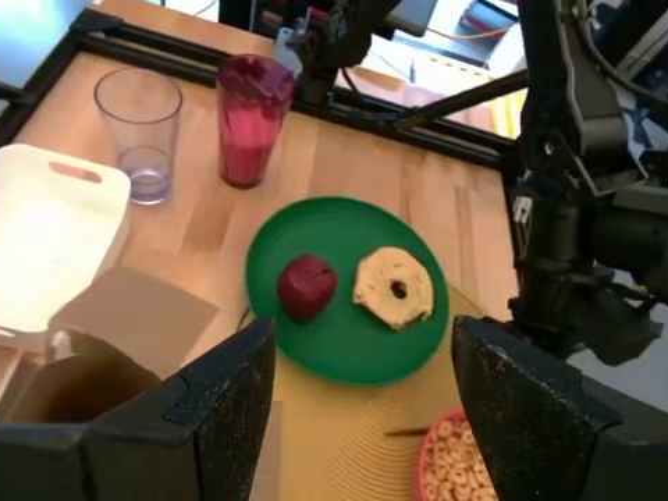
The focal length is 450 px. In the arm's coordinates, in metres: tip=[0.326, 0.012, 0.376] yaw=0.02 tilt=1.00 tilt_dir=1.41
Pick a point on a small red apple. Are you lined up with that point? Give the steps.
Small red apple: at (308, 279)
Going straight down, the gripper lands: below the image
Error right in the image ≈ 0.053 m
Error up in the image ≈ 0.205 m
Image right, in the arm's axes = (cos(yaw), sin(yaw)) = (cos(0.02), sin(0.02)) = (1.000, 0.020)
Image up, in the arm's axes = (-sin(yaw), cos(yaw)) = (-0.020, 1.000)
Move = error right × image right + error up × image up = 0.053 × (1.000, 0.020) + 0.205 × (-0.020, 1.000) = (0.049, 0.206) m
Target = tip + move = (0.326, 0.012) + (0.049, 0.206) = (0.375, 0.218) m
Length of the move = √(0.049² + 0.206²) = 0.212 m
Lined up (within 0.02 m)? 0.212 ≥ 0.02, so no
